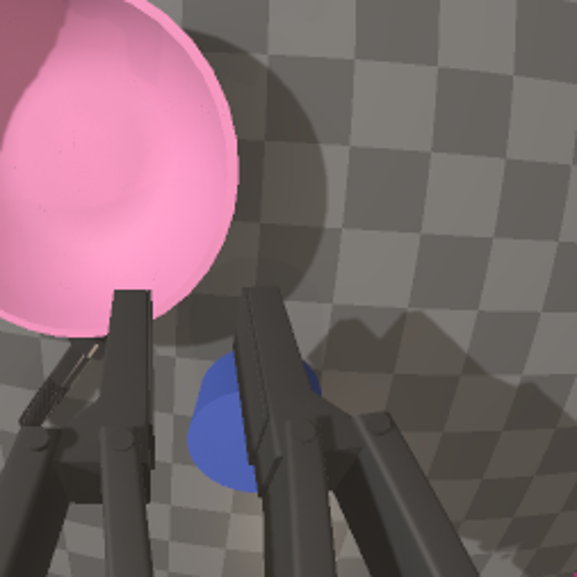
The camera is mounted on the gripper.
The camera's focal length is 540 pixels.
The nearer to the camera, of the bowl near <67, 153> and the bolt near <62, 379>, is the bowl.
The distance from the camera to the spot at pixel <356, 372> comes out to 0.205 m.
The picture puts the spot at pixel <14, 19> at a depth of 0.133 m.
